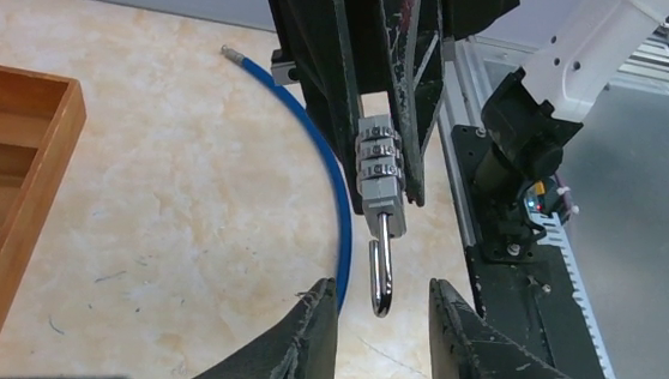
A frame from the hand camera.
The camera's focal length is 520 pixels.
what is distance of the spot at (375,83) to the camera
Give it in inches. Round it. 7 in.
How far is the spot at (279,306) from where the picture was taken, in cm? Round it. 46 cm.
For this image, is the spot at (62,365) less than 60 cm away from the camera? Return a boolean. True
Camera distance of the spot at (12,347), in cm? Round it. 39 cm.
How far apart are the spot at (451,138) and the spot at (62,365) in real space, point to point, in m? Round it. 0.47 m.
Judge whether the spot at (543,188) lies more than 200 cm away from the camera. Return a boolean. False
